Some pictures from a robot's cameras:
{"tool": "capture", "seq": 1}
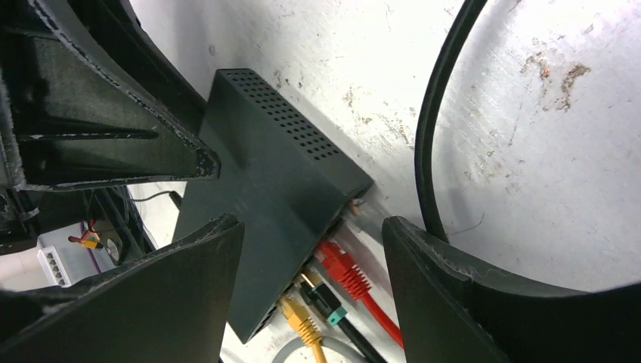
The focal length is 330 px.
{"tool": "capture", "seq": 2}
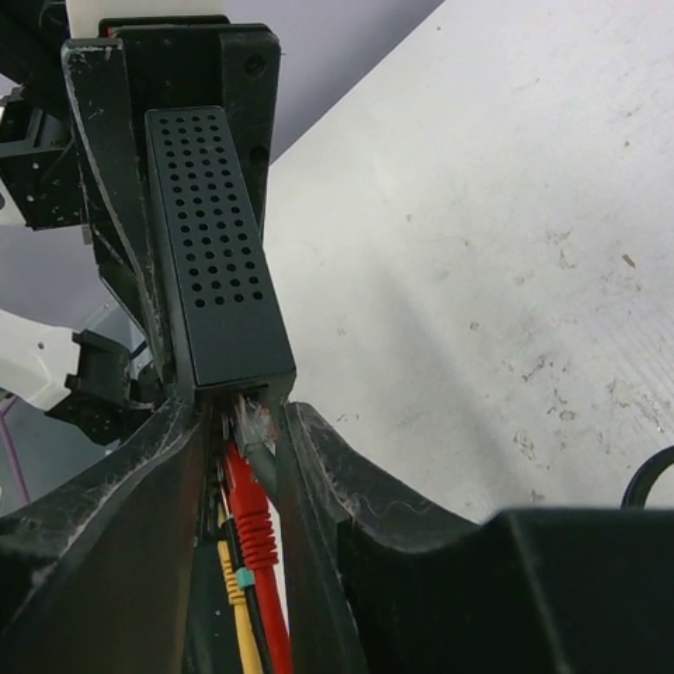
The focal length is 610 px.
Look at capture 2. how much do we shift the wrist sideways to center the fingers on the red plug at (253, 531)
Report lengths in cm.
right by 0.4
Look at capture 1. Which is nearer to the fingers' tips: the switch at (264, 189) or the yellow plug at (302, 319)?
switch
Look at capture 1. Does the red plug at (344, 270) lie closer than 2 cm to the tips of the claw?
nope
